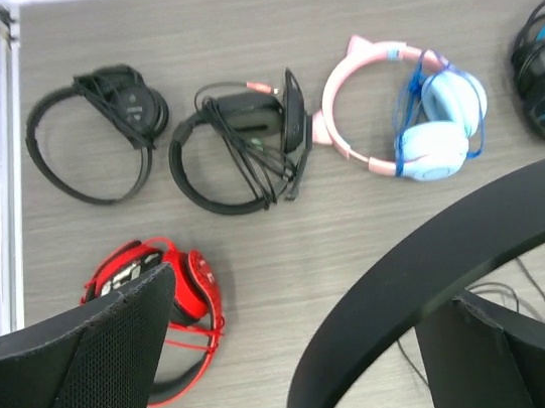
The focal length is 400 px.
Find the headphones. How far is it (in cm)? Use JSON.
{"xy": [116, 90], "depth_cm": 48.4}
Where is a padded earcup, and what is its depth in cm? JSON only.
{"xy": [454, 96], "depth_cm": 47.2}
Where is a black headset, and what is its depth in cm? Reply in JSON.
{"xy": [253, 115], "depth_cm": 47.6}
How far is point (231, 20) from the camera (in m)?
0.57
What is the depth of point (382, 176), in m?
0.53
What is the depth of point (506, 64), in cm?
55.9
